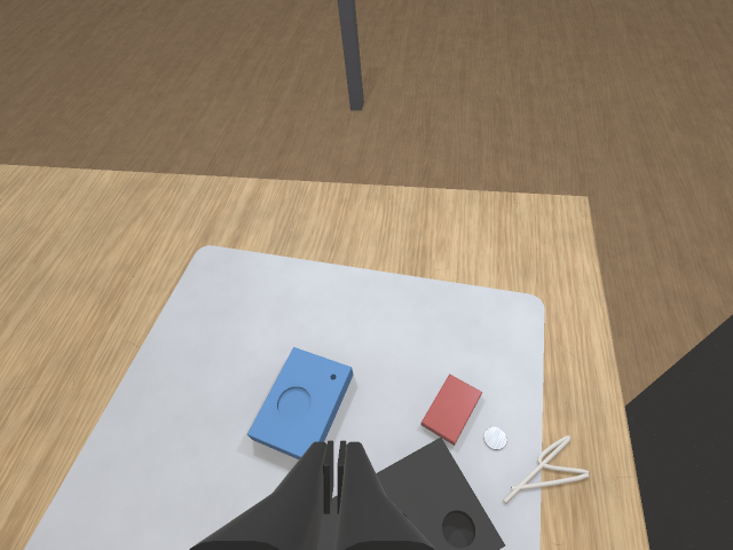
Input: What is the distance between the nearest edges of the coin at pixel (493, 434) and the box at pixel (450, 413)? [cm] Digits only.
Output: 1.8
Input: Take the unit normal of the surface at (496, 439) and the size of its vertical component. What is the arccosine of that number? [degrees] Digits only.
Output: 0
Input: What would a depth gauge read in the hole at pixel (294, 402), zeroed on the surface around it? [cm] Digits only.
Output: 0.4
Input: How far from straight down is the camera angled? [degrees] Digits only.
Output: 36
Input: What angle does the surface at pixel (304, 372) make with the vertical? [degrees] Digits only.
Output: 90
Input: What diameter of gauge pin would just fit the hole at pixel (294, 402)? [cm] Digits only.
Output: 3.3
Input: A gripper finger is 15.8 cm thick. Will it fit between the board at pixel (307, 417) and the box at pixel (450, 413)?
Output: No
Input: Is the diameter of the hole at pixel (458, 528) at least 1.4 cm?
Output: Yes
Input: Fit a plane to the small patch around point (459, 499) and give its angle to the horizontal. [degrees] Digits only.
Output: 0
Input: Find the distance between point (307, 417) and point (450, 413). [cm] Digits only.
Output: 13.4
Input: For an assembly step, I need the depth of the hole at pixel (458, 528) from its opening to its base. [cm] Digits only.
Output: 1.3
